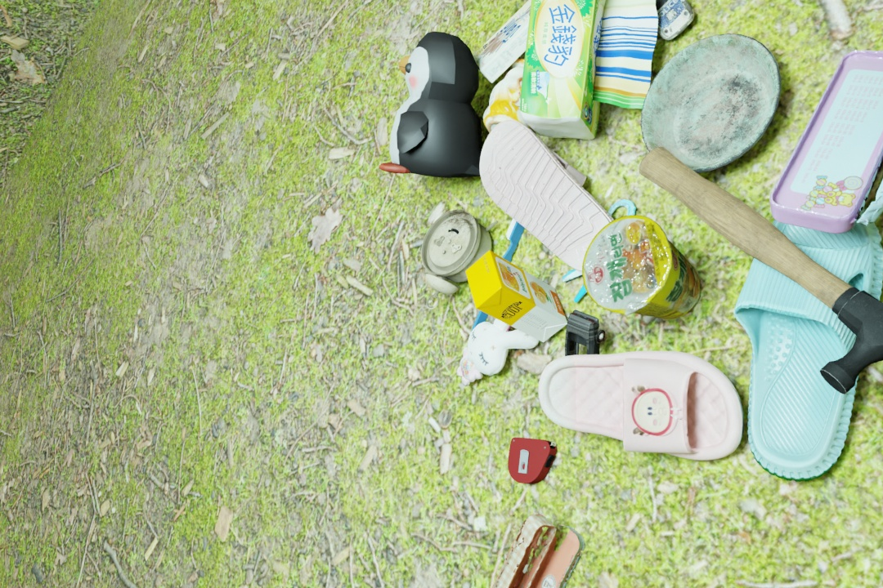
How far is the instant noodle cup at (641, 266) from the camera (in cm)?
77.1
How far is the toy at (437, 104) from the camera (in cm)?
99.2
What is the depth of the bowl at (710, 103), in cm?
81.2
